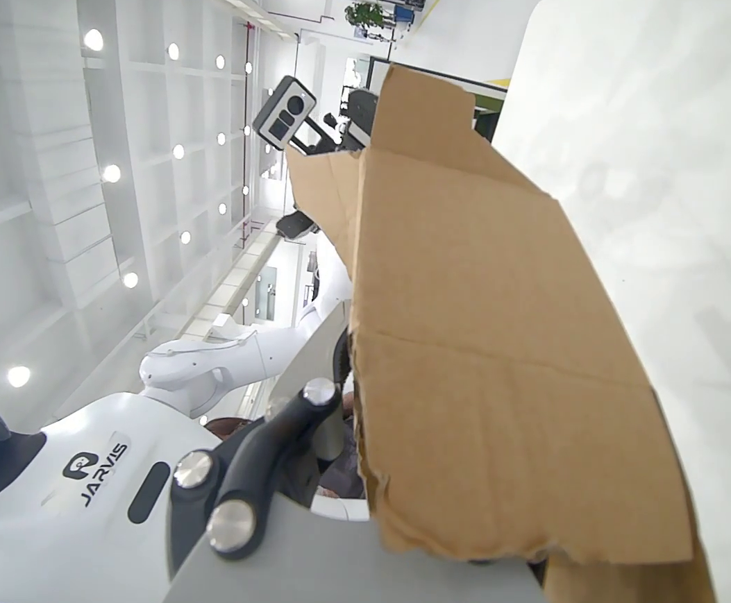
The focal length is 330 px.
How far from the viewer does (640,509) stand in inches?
2.51

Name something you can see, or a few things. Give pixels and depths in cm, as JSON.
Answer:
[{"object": "table", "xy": [673, 153], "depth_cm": 25.0}, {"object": "carton", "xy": [492, 377], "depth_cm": 7.6}]

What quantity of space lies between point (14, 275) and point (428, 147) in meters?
5.387

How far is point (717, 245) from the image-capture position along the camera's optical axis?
211 millimetres

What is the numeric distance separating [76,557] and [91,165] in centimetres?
543.0

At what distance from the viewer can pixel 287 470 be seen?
7.2cm

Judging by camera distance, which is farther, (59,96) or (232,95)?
(232,95)

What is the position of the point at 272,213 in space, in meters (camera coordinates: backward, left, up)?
(-7.083, 2.059, 1.913)

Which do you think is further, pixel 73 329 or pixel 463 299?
pixel 73 329

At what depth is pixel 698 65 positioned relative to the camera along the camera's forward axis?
0.750 ft

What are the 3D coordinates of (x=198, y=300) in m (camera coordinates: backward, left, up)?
(-6.269, 3.226, 0.020)

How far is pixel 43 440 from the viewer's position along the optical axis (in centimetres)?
37.4

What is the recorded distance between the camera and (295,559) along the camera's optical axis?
54mm

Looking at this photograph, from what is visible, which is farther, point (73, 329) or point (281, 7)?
point (281, 7)

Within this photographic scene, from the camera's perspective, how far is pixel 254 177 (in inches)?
277.66

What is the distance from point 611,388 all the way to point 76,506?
46.4cm

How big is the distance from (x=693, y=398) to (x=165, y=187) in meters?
6.454

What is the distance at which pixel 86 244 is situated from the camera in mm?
4198
